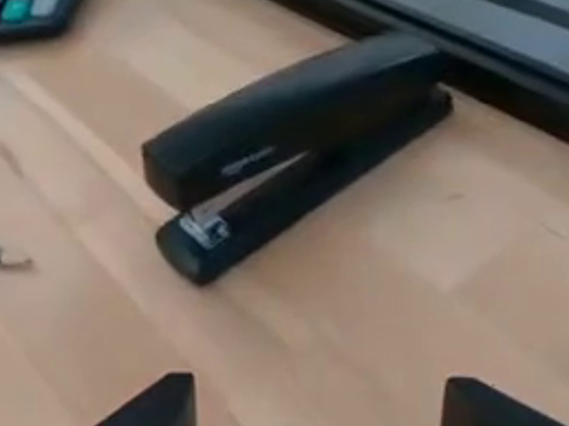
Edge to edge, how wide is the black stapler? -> 2.4 in
